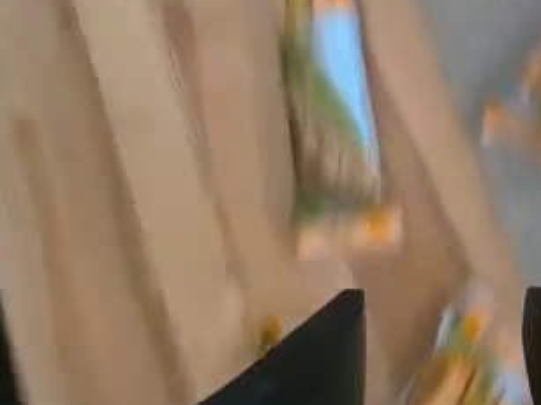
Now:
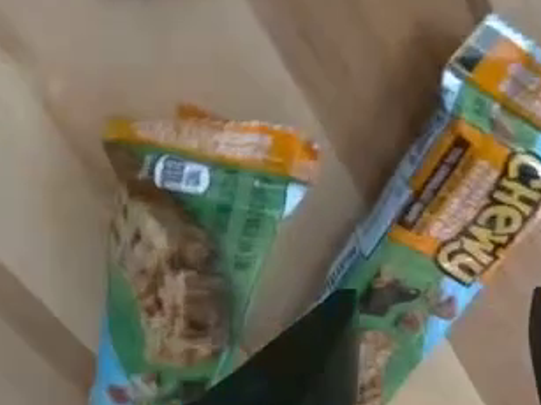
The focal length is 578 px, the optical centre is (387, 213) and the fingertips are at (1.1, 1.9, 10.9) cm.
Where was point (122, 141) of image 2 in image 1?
[271, 331]
